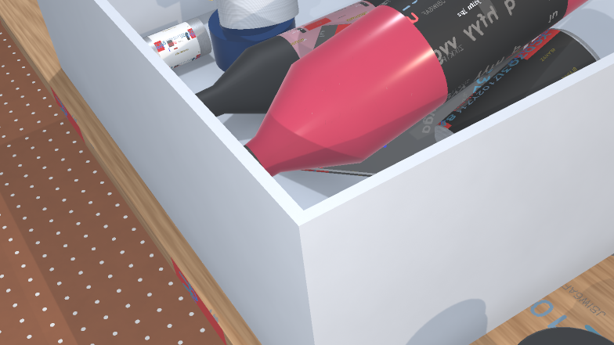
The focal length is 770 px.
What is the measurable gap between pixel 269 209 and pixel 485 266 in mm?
187

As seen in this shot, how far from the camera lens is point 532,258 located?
22.96 inches

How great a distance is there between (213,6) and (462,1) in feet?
1.76

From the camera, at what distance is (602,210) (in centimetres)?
60.2

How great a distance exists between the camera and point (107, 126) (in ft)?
2.73

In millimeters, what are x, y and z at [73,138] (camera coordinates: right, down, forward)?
(-646, -93, 2111)

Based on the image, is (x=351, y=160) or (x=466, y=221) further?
(x=351, y=160)

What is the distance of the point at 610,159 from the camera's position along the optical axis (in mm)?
564

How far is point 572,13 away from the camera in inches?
28.38

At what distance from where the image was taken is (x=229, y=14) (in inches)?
33.21

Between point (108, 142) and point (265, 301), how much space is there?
14.23 inches

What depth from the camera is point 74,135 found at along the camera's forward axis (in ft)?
6.96

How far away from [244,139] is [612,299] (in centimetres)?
38.9

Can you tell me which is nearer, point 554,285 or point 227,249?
point 227,249

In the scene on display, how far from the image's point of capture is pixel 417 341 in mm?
556

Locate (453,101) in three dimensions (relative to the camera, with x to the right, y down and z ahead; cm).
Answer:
(12.6, -6.1, 66.3)
